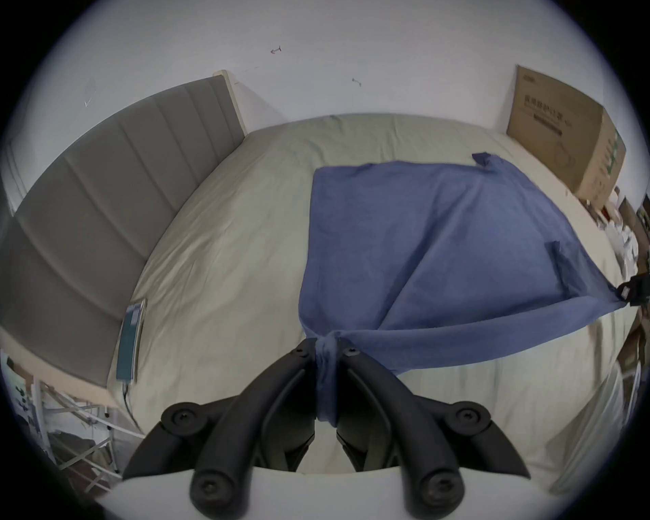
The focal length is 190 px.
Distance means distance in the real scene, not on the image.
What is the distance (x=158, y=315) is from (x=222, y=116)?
778mm

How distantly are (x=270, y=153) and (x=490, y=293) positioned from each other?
24.85 inches

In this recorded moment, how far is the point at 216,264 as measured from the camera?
0.931ft

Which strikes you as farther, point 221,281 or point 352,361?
point 221,281

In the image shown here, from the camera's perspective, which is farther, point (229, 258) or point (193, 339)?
point (229, 258)

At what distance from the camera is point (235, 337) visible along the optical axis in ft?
0.68

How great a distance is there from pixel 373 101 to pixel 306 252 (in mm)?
892

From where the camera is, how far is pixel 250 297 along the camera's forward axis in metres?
0.24

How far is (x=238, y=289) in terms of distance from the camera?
0.818 ft

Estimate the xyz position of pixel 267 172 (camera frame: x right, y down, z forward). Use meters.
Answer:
(-0.144, -0.221, 0.444)

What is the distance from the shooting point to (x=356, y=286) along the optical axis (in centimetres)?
21.7

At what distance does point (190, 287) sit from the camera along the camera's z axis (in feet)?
0.87

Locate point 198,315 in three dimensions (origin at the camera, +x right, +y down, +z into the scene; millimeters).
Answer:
(-180, 79, 231)

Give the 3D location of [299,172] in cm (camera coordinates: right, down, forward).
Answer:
(-5.8, -20.0, 41.4)

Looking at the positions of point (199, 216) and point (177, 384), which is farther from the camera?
point (199, 216)

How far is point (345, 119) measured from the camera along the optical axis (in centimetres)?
67.2

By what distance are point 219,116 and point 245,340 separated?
825mm

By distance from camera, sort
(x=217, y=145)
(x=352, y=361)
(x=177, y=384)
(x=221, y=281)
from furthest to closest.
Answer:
(x=217, y=145), (x=221, y=281), (x=177, y=384), (x=352, y=361)

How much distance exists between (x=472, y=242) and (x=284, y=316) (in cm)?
26.2

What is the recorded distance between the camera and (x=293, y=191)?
37.0 cm

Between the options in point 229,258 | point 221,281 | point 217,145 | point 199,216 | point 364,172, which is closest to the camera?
point 221,281

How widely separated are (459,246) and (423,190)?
4.99 inches

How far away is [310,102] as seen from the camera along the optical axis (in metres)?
0.72
